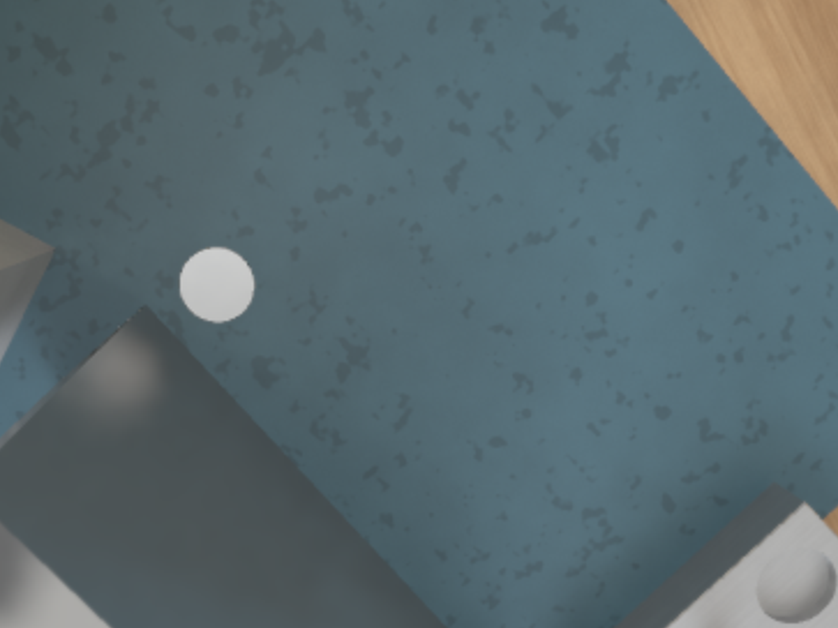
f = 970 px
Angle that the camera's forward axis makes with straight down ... 12 degrees
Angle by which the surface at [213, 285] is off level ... 0 degrees
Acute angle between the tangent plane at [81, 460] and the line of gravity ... 0 degrees
